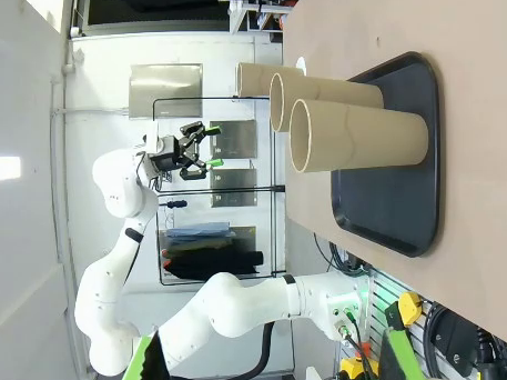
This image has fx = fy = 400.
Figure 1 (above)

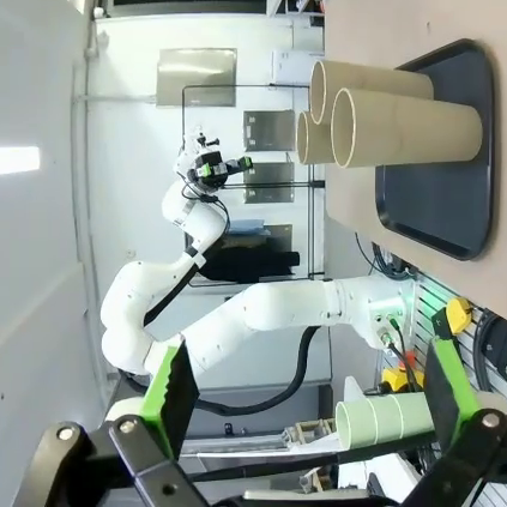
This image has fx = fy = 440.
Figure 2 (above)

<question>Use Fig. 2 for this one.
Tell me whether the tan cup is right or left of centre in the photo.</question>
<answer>right</answer>
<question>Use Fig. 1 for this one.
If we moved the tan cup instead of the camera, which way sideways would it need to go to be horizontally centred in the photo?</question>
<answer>left</answer>
